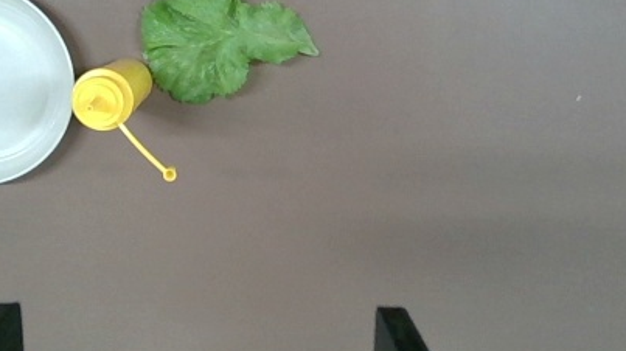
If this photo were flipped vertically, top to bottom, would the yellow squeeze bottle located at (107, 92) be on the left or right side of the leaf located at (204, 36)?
left

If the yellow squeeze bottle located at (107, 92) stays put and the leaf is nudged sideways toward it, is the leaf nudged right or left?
left

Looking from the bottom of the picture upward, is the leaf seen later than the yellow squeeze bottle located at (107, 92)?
yes

